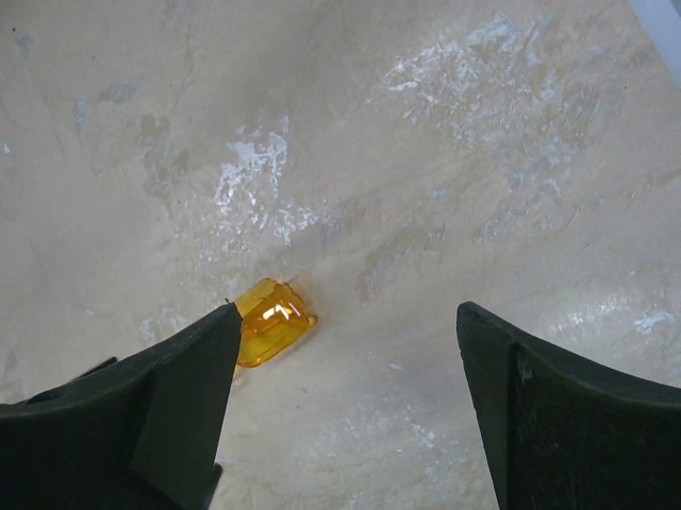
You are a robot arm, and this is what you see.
* **camera-nearest of point (330, 419) and point (424, 219):** point (424, 219)
* **sensor-to-point (389, 70) distance:** 246 mm
* **measured depth of point (637, 198):** 223 mm
* **true distance point (424, 219) to point (561, 286):** 88 mm
* **point (561, 286) vs point (222, 337) farther:** point (561, 286)
* **measured depth of point (654, 332):** 232 mm
* **distance between point (389, 70) and point (222, 337):** 190 mm
* **Distance (point (654, 332), point (637, 198)):** 76 mm
